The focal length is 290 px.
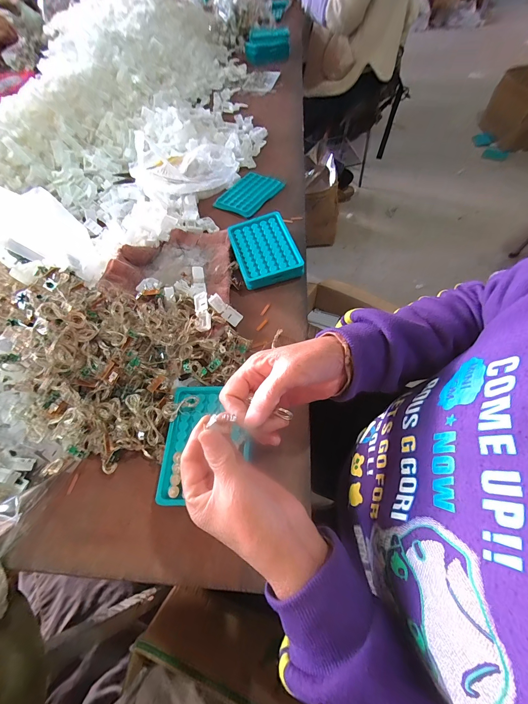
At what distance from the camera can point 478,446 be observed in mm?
187

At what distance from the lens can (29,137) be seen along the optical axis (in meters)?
0.641

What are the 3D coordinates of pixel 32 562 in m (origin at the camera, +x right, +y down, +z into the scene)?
(-0.246, 0.223, 0.307)

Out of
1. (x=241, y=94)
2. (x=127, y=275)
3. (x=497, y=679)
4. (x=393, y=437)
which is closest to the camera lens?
(x=497, y=679)

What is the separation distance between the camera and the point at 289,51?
0.913 metres

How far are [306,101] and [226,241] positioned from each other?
133.8 cm

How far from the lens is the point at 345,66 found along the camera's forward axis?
117.4cm

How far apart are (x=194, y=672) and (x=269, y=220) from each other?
0.709 metres

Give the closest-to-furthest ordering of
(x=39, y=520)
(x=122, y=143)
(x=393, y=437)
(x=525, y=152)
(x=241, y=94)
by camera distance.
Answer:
(x=393, y=437)
(x=39, y=520)
(x=122, y=143)
(x=241, y=94)
(x=525, y=152)

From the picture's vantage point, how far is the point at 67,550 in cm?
30.4

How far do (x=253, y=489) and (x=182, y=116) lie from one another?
860 mm

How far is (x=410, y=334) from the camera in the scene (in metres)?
0.274

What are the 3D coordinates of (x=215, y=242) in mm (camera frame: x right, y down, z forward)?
(-88, -198, 523)

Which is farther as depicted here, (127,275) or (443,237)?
(443,237)

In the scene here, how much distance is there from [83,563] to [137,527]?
0.058 meters

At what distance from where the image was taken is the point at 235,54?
3.330 ft

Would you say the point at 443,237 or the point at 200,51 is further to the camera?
the point at 443,237

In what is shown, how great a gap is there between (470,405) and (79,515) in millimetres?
397

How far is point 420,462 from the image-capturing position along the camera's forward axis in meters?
0.230

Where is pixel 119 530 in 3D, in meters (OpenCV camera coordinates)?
(-0.156, 0.193, 0.312)

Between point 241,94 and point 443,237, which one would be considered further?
point 443,237

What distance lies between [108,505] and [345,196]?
1822 millimetres

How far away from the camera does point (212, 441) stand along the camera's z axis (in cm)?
21.6
